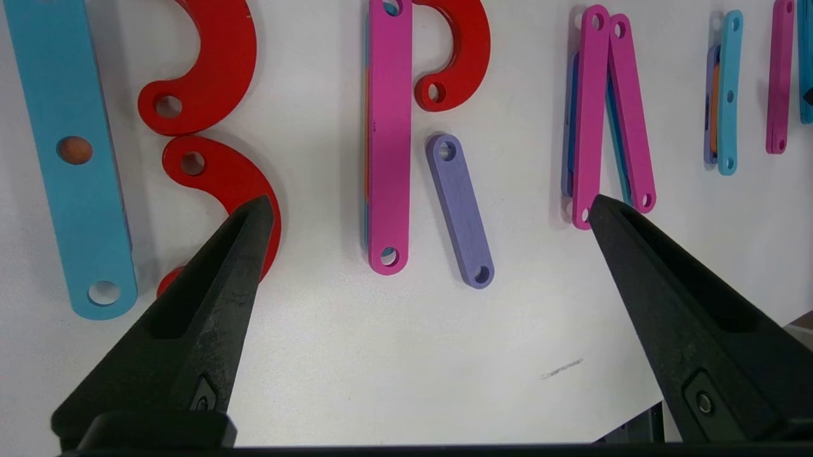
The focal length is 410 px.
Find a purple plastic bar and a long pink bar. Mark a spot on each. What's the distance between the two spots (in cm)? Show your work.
Purple plastic bar: pixel (447, 164), depth ≈ 20.7 cm
Long pink bar: pixel (622, 49), depth ≈ 24.7 cm
Gap across the image ≈ 13.5 cm
Depth gap = 24.7 − 20.7 = 4.0 cm
Total distance = √(gap across the image² + depth gap²) = √(13.5² + 4.0²) = 14.1 cm
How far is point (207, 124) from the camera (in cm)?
15.7
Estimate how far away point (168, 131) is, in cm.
15.1
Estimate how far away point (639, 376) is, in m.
0.316
